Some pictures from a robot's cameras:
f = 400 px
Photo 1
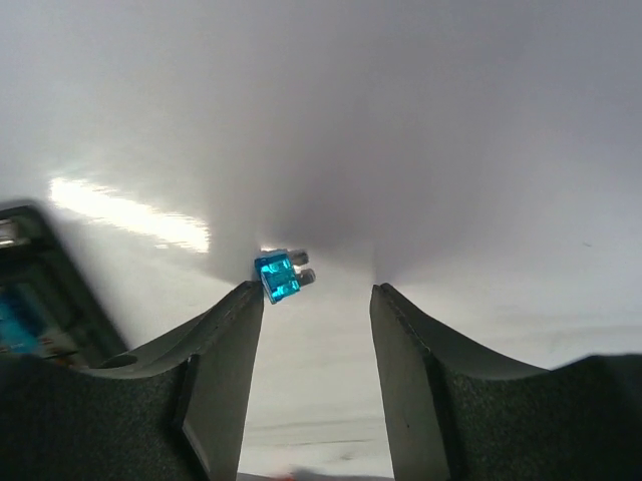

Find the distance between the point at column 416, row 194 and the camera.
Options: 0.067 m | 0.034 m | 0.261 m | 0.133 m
0.133 m

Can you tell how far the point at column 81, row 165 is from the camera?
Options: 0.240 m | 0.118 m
0.118 m

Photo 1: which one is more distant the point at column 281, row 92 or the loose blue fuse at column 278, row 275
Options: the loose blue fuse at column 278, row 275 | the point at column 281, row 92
the loose blue fuse at column 278, row 275

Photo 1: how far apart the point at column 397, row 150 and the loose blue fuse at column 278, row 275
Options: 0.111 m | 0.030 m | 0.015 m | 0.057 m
0.057 m

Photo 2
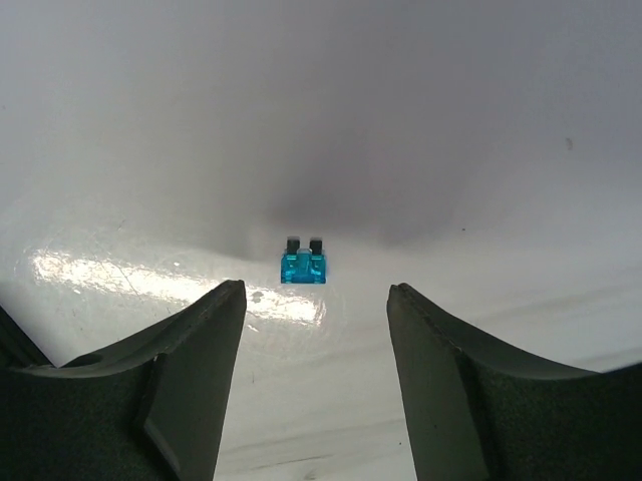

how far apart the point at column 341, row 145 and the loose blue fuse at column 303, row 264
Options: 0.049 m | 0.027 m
0.049 m

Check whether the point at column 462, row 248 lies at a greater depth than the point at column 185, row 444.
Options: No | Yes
Yes

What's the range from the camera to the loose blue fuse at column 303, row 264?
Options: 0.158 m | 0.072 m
0.158 m

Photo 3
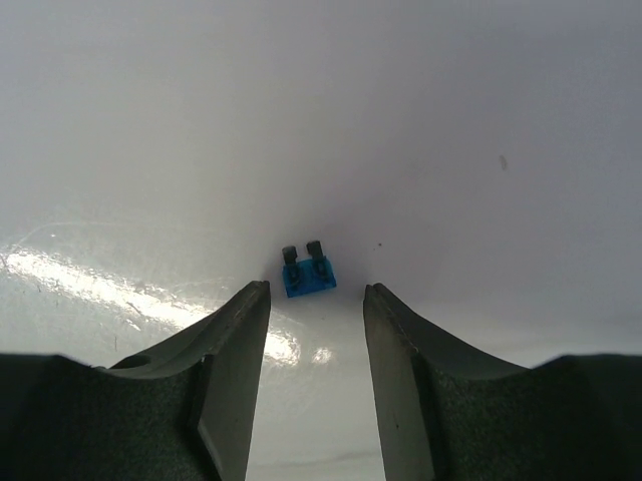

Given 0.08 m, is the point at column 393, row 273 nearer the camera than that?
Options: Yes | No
No

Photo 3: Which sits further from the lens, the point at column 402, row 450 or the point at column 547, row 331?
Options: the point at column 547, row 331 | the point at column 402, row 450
the point at column 547, row 331

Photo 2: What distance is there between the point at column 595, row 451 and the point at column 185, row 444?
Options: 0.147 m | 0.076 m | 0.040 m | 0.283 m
0.076 m

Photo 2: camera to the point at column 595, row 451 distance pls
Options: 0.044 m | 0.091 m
0.044 m

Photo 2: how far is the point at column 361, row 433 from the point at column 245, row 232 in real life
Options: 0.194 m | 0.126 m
0.126 m

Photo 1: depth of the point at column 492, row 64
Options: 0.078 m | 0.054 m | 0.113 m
0.113 m

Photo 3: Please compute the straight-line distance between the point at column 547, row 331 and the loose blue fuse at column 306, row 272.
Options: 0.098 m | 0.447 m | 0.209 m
0.098 m

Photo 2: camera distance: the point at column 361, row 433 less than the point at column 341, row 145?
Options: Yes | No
No

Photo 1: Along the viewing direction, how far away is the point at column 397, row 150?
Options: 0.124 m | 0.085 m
0.124 m

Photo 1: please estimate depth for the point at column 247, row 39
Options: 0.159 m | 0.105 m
0.105 m

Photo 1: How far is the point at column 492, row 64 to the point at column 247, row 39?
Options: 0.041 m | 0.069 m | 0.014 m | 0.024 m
0.069 m

